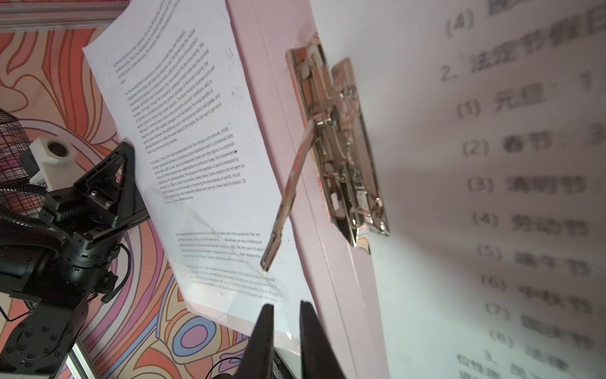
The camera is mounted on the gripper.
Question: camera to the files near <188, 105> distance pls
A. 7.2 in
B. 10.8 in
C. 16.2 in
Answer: A

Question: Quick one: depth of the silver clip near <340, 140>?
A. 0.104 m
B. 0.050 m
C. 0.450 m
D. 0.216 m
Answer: A

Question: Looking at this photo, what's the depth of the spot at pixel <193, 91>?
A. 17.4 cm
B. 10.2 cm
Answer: A

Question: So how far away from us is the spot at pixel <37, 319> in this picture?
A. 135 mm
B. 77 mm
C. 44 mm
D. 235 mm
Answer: D

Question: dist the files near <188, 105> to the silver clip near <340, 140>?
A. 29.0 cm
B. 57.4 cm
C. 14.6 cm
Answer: C

